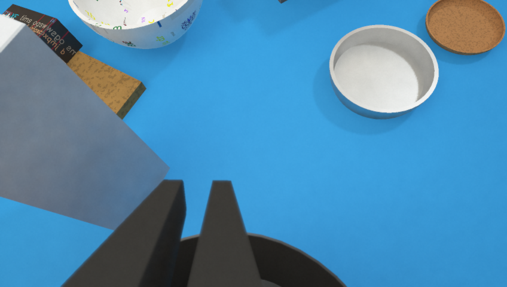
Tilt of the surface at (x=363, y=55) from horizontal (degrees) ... 0°
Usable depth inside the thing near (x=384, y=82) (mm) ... 17 mm
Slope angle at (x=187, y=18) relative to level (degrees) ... 74°
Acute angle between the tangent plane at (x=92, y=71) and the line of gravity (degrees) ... 90°
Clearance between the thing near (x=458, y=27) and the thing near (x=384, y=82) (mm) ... 22 mm
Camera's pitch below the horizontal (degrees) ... 67°
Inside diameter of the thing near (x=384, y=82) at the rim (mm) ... 91 mm
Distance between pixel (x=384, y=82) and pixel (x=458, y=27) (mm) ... 105 mm
